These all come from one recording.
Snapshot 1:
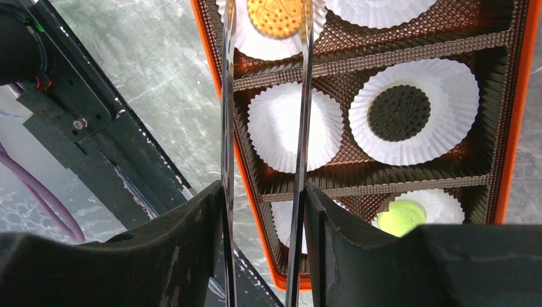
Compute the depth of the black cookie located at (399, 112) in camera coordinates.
23.3 cm

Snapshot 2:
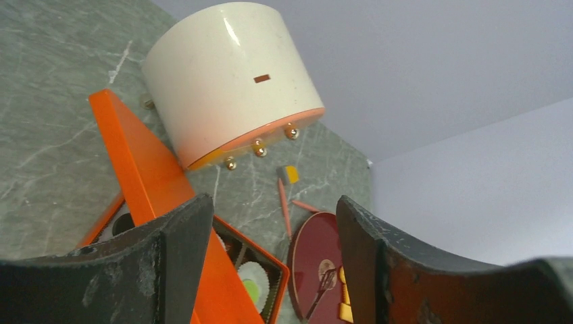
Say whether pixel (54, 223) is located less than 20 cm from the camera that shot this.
No

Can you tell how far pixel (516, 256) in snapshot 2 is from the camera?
71.3 cm

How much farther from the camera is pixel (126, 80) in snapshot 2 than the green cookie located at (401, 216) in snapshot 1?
21.0 cm

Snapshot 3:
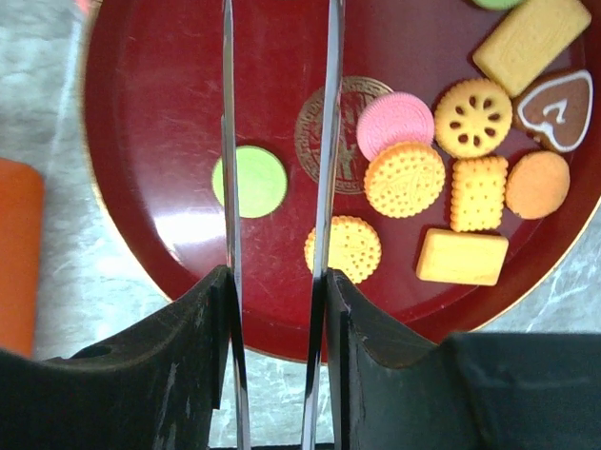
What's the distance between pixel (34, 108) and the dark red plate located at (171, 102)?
8.2 cm

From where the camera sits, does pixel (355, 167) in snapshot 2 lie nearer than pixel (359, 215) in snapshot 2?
No

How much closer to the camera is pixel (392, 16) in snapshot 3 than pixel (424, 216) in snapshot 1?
5.1 cm

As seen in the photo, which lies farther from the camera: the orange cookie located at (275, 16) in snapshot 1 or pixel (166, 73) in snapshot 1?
Pixel (166, 73) in snapshot 1

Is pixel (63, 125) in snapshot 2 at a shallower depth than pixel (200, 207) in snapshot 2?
No

